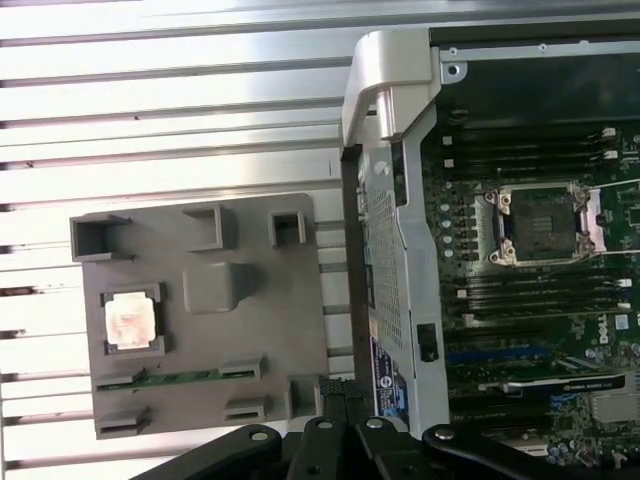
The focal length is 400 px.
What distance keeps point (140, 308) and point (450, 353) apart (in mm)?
279

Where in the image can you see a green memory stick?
(180, 378)

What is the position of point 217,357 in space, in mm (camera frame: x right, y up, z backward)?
(-93, -103, -364)

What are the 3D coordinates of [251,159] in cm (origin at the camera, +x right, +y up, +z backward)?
(-6.4, 8.2, -37.8)

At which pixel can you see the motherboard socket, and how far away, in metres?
(540, 221), 0.361 metres

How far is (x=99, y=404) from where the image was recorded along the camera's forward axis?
358 millimetres

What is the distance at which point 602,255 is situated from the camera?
36.4 cm

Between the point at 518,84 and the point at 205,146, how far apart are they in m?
0.268

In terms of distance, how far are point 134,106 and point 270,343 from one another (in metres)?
0.261

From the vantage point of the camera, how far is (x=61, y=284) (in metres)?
0.371

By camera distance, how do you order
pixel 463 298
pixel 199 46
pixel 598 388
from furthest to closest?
pixel 199 46, pixel 463 298, pixel 598 388

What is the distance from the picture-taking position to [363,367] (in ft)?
1.172

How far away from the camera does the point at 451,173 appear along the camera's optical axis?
357 mm

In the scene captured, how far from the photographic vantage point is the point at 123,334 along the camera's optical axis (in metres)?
0.348

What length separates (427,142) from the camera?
0.360 meters

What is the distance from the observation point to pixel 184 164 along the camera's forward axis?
37.7 centimetres

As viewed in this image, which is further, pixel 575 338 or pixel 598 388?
pixel 575 338

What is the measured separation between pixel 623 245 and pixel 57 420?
21.77 inches

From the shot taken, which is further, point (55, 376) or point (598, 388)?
point (55, 376)
